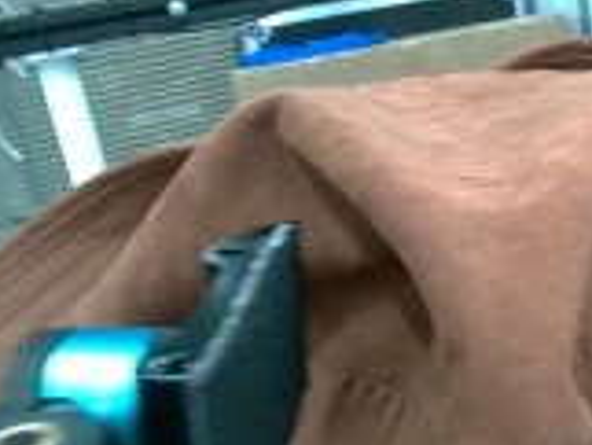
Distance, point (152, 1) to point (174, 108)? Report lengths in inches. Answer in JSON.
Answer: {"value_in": 54.7}
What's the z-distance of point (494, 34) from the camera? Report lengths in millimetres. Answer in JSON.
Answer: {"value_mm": 1724}
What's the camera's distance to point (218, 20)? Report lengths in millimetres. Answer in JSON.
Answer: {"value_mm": 917}
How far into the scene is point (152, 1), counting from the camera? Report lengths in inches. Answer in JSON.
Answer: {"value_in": 35.5}
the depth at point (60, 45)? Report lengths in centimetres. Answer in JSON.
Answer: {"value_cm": 89.2}
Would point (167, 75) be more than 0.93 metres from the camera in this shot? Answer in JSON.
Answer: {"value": true}
